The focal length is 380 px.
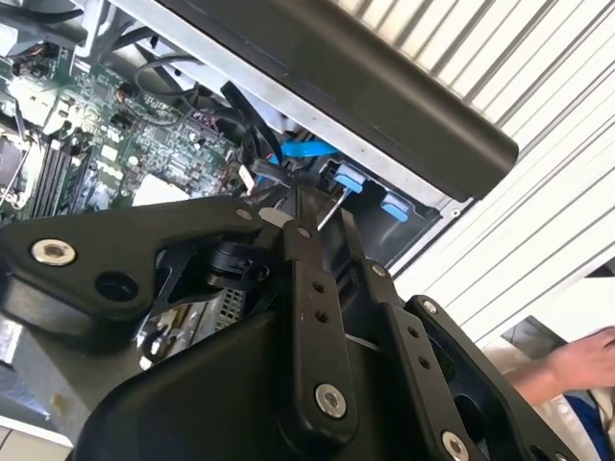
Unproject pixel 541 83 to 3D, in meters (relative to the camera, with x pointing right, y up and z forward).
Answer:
(0.198, 0.123, 0.316)

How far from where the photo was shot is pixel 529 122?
33.5 centimetres

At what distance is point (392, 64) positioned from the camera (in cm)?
16.8

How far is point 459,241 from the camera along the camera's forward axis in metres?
0.41

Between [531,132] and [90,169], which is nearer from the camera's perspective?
[531,132]

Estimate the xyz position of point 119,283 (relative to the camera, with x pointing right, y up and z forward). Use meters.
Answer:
(-0.035, -0.010, 0.071)

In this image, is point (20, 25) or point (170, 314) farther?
point (170, 314)

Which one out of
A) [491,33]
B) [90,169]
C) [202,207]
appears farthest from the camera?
[90,169]

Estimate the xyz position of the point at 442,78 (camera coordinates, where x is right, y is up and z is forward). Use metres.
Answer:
(0.114, 0.126, 0.316)

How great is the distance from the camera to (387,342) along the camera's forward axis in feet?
0.30

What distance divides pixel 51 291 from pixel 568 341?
799mm

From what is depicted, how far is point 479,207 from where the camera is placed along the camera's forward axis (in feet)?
1.27

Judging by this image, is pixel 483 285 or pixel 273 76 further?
pixel 483 285

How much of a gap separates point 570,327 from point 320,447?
0.72m

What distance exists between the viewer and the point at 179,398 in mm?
61

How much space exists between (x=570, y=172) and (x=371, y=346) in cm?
36.0

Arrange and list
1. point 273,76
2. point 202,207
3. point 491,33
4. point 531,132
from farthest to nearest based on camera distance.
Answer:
1. point 531,132
2. point 491,33
3. point 273,76
4. point 202,207

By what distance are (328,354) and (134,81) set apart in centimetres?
33.1

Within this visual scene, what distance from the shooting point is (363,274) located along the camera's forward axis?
0.399ft

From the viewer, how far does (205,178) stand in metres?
0.37

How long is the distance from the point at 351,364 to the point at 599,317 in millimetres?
696

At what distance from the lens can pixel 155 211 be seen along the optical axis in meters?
0.09
